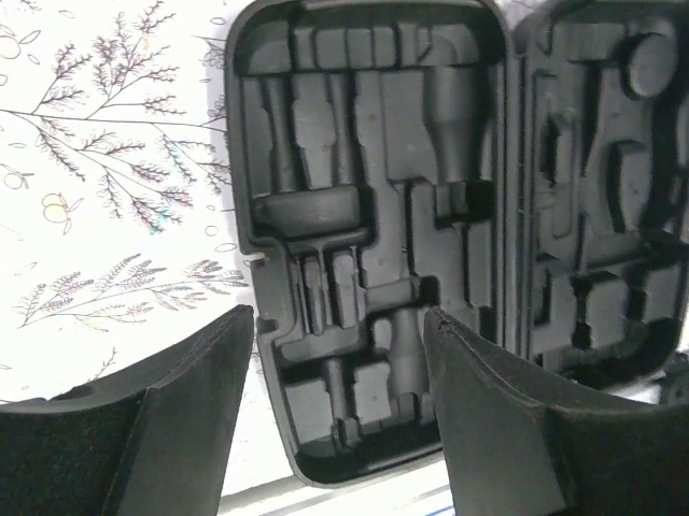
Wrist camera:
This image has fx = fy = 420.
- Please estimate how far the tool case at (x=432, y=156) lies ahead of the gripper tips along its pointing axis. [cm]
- 10.4 centimetres from the fingertips.
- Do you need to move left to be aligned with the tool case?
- nope
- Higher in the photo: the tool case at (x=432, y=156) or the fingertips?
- The tool case at (x=432, y=156) is higher in the photo.
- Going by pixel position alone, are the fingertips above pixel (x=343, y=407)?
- Yep.
